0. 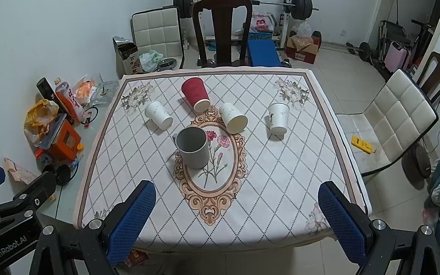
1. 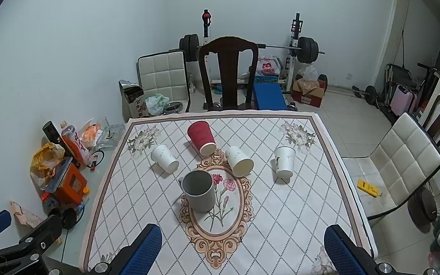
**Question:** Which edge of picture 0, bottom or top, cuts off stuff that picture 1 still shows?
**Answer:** top

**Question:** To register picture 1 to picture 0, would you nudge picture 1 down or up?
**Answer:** up

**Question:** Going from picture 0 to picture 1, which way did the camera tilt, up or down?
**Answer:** up

